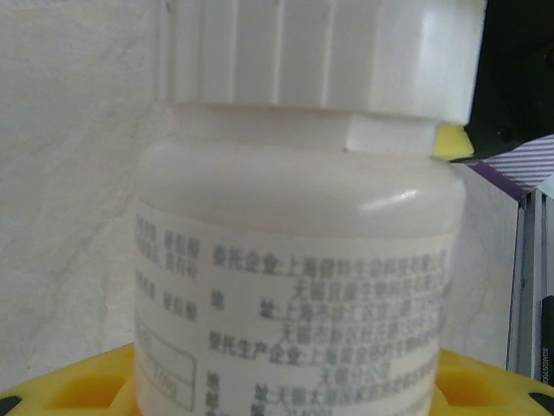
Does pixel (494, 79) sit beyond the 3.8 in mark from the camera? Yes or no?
Yes

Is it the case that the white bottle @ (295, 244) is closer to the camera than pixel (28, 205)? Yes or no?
Yes

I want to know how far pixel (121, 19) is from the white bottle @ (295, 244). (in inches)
20.2 in

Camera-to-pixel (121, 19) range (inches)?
18.3 in

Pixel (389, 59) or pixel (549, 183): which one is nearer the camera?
Pixel (389, 59)

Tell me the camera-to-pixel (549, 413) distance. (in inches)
2.4 in

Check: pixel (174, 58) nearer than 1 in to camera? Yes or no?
No

